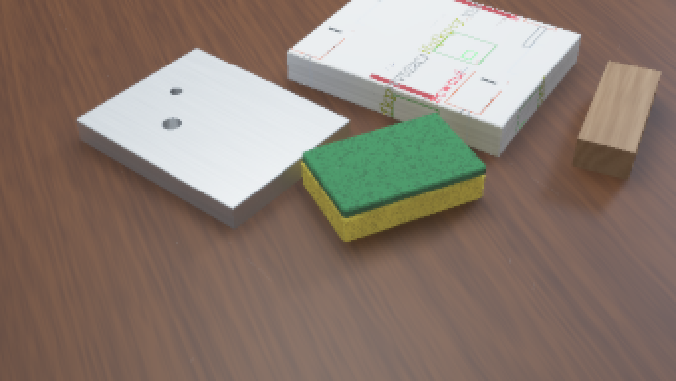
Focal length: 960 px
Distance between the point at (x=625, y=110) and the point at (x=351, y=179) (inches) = 7
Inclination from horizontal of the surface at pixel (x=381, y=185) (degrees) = 0
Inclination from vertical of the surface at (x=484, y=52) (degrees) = 90
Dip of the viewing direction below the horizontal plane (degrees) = 41
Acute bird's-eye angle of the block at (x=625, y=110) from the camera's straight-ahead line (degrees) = 24
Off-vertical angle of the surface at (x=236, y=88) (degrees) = 90
